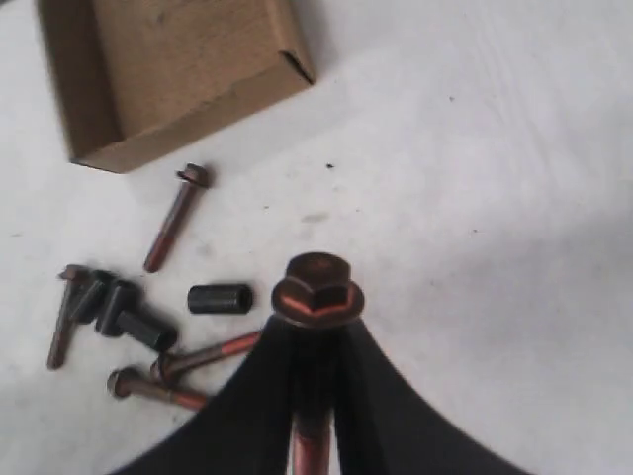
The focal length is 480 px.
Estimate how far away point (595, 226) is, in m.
0.237
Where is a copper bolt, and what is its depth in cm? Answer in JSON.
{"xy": [168, 368], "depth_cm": 32.1}
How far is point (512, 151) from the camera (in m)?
0.259
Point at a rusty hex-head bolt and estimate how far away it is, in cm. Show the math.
Position in the image: (317, 296)
Edges: (273, 290), (360, 290)
Apparent size = 360 − 273 = 87 px
Physical size ≈ 1.9 cm
Distance from the camera = focal length × physical size ÷ apparent size = 480 × 1.9 ÷ 87 = 10.5 cm
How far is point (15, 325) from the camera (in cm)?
40.8
